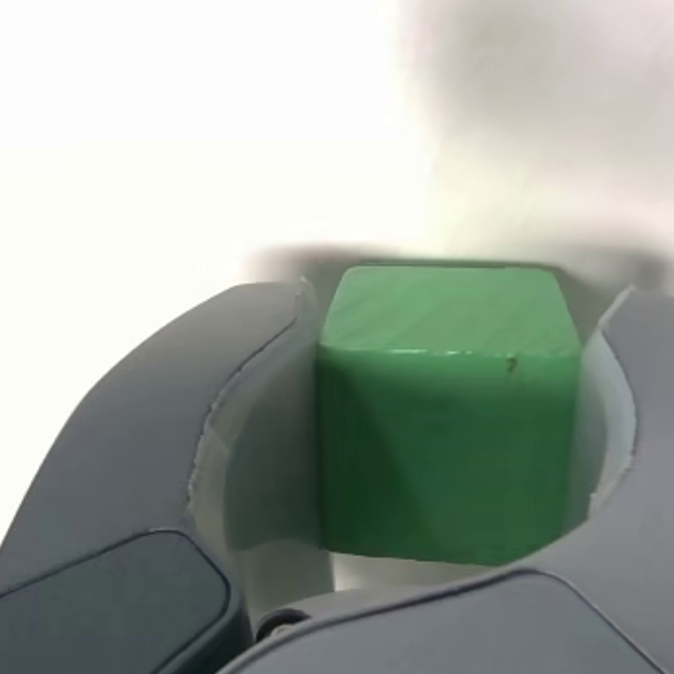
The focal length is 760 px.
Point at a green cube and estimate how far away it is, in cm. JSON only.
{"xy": [449, 366], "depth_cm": 11.1}
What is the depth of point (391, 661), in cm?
5.7
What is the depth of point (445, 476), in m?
0.118
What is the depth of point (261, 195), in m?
0.157
